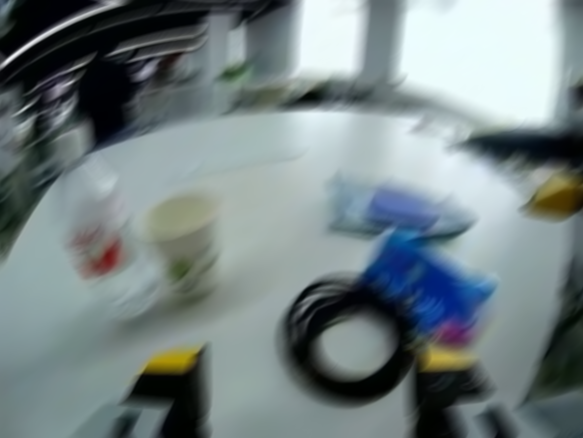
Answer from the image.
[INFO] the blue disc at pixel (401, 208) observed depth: 34.2 cm
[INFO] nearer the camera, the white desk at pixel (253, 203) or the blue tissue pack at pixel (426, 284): The blue tissue pack
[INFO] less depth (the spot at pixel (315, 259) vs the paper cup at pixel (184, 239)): The paper cup at pixel (184, 239)
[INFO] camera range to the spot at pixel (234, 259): 26.7 cm
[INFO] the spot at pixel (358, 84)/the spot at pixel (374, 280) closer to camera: The spot at pixel (374, 280)
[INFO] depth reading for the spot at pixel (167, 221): 20.9 cm
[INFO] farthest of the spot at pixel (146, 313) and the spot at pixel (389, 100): The spot at pixel (389, 100)
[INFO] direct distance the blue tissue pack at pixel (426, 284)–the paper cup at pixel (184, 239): 22.5 cm
